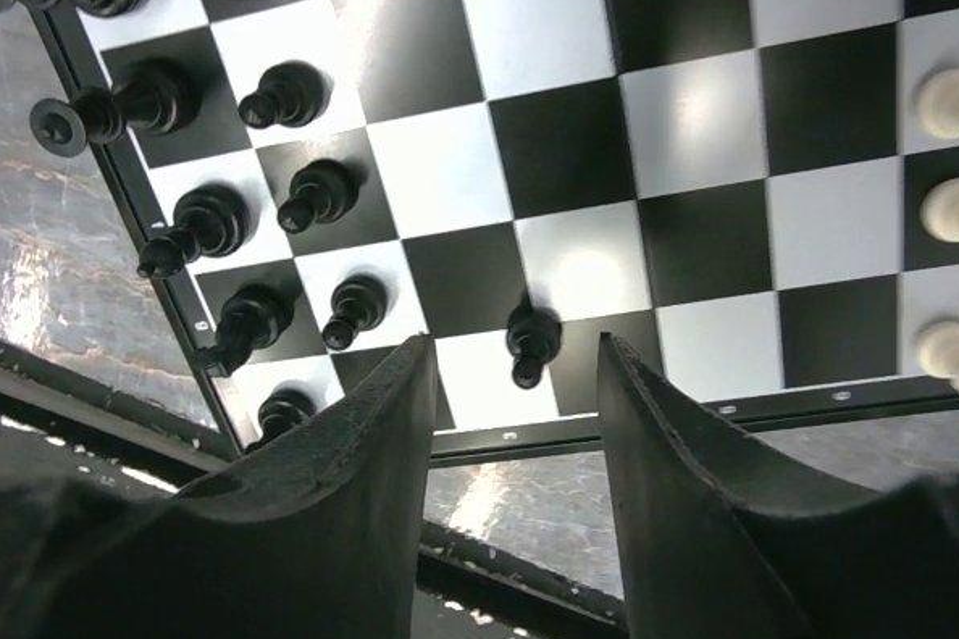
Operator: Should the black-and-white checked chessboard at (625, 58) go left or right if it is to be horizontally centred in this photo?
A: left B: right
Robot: A
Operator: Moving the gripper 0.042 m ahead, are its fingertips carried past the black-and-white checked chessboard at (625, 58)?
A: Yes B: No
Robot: B
